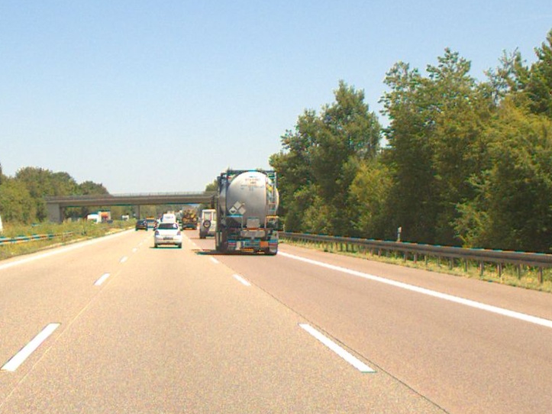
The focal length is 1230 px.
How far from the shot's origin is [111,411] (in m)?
9.87

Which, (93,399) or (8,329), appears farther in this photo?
(8,329)

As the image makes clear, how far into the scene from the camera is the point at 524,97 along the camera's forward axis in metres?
56.3

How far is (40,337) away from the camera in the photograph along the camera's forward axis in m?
15.8

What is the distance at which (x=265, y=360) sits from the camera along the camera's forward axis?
1360cm

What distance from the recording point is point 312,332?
17.3 m

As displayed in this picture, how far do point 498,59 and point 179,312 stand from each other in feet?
126

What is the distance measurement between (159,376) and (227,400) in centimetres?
179

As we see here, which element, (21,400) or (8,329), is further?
(8,329)

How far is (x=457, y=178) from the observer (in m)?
55.4

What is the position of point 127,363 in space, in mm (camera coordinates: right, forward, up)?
(-1610, 13297, -1618)

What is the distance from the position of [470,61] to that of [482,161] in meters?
8.72

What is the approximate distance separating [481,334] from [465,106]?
134ft

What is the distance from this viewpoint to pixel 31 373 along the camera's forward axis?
487 inches

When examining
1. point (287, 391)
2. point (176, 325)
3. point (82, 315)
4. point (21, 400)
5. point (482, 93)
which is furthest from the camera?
point (482, 93)

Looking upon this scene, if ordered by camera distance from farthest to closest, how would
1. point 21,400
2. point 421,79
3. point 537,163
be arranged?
point 421,79, point 537,163, point 21,400

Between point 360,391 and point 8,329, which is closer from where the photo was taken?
point 360,391

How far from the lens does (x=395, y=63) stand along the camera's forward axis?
66.9 meters

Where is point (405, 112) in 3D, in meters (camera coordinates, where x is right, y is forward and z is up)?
(6.52, 63.12, 4.55)

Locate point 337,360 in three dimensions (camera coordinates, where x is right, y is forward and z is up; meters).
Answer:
(0.67, 13.71, -1.62)

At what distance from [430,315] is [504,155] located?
28.4m

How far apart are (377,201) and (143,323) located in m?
60.5

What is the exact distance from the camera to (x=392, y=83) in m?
66.2
